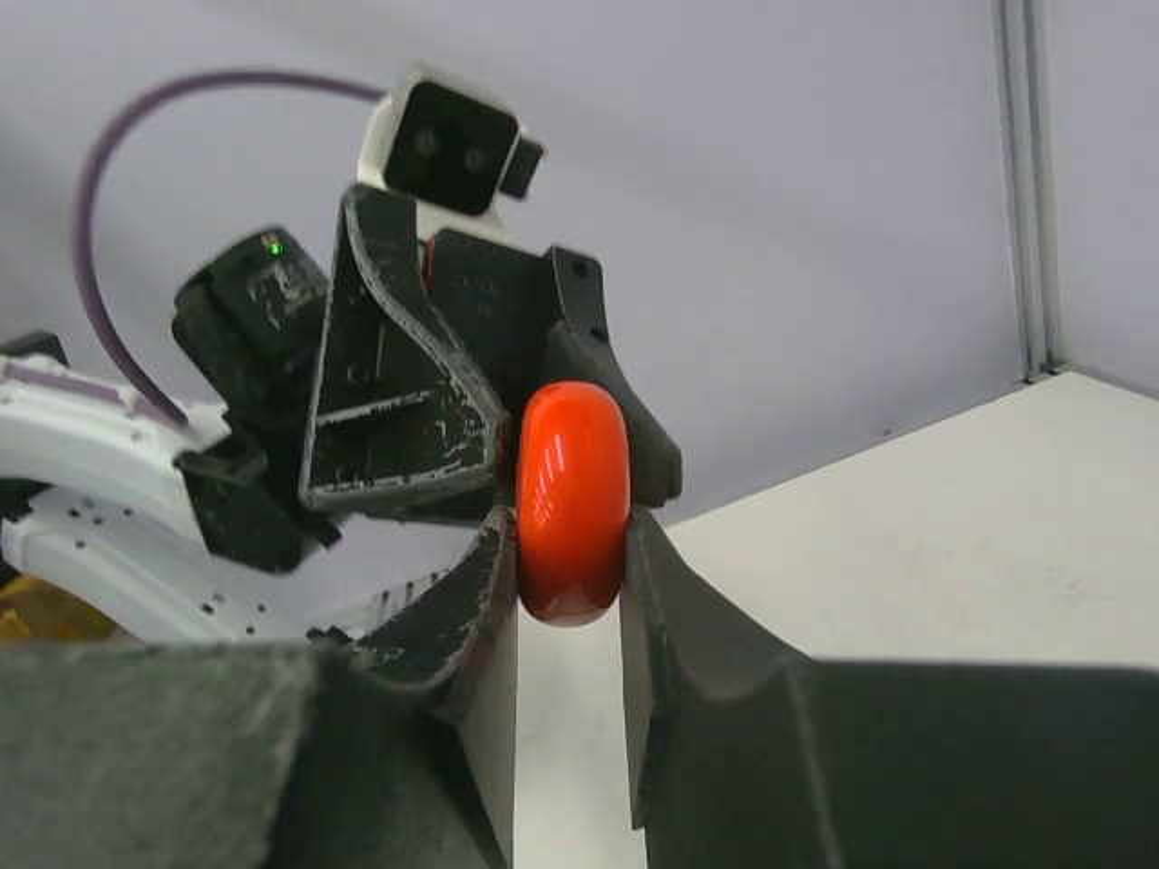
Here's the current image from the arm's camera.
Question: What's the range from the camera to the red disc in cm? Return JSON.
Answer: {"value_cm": 12.4}

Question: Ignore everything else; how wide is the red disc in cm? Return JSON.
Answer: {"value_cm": 2.0}

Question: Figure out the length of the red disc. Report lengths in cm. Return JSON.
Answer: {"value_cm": 4.5}

